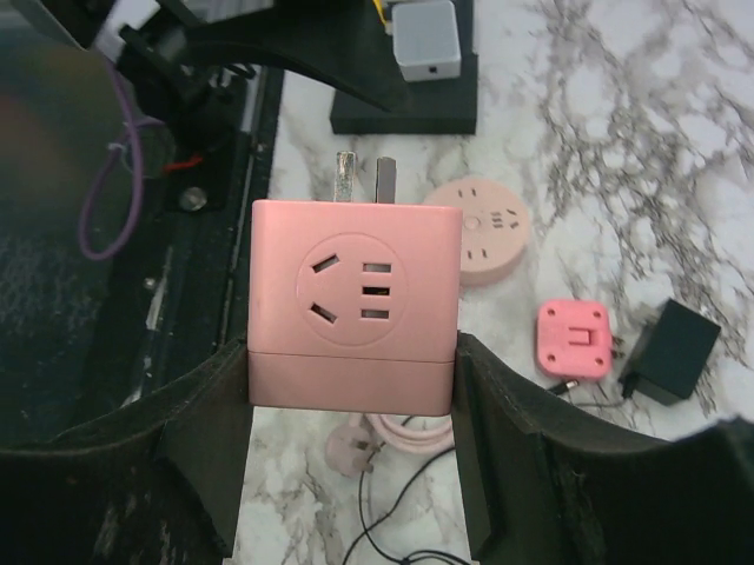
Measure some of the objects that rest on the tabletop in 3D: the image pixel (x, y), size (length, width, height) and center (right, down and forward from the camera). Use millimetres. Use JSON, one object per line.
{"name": "black box", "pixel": [670, 356], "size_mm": [80, 49, 32], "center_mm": [226, 60, 360]}

